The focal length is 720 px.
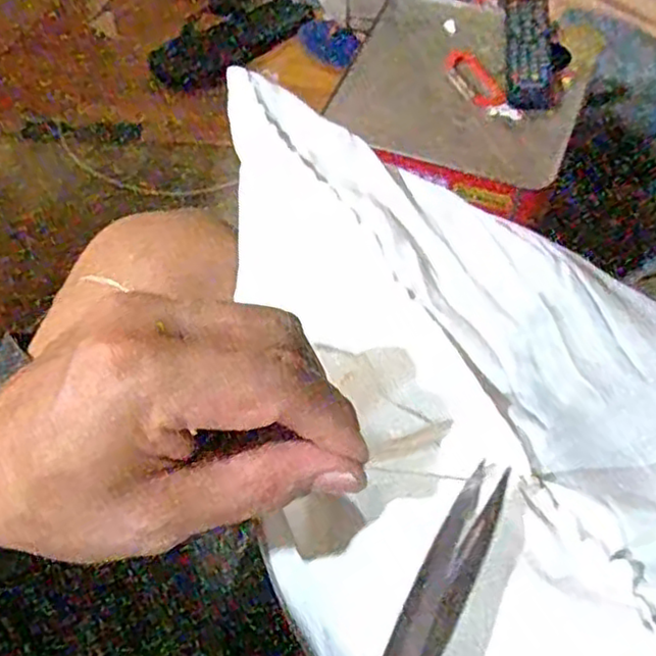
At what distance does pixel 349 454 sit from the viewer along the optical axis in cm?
21.3

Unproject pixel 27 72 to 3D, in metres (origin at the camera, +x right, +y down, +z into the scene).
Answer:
(-0.486, -0.411, 1.157)

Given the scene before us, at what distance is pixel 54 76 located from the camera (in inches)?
46.01

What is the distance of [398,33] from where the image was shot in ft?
2.446

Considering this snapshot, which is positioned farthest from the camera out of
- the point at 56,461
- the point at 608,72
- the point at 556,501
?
the point at 608,72

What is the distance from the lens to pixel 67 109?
1.192 metres

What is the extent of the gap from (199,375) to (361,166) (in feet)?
0.530

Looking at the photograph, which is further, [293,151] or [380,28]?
[380,28]

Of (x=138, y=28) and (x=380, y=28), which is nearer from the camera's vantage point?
(x=380, y=28)

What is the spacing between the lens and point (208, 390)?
0.620ft

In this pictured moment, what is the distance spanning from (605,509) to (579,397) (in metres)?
0.044

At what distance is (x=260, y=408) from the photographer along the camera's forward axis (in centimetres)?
19.4

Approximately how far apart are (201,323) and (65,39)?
1145mm

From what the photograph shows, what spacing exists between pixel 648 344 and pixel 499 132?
0.432 meters

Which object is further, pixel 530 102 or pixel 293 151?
pixel 530 102

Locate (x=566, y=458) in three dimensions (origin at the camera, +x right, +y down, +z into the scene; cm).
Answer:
(8.4, 4.6, 25.3)

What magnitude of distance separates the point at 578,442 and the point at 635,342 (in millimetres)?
64

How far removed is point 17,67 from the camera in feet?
3.777

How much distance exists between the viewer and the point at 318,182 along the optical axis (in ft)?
1.006

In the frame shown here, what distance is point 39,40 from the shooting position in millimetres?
1166

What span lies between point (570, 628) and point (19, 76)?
1199 millimetres

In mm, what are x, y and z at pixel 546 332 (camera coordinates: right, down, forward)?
(87, 2, 285)

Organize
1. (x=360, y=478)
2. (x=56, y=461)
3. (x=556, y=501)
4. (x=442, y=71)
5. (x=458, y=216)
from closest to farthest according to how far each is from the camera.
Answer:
1. (x=56, y=461)
2. (x=360, y=478)
3. (x=556, y=501)
4. (x=458, y=216)
5. (x=442, y=71)
